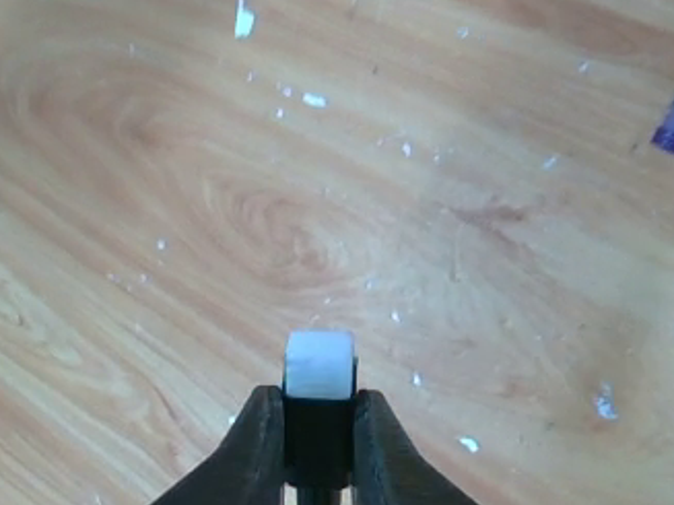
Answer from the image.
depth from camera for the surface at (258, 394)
5.5 inches
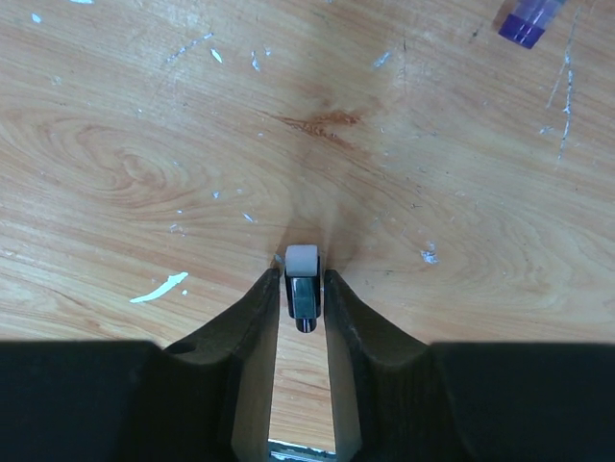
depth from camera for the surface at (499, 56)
4.0 inches
